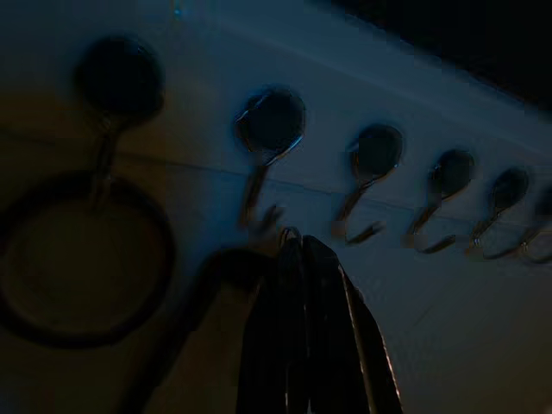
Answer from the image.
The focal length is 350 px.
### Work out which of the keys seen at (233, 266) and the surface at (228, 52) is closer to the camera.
The nearer one is the surface at (228, 52).

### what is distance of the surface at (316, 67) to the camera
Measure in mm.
Close to 102mm.

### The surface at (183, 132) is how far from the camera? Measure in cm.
Maybe 9.4cm.

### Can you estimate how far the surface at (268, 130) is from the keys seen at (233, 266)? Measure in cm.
Best guess: 4.5cm.

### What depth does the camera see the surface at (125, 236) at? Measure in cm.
It's about 9.8cm away.

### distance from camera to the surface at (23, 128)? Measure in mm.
Its depth is about 79mm.

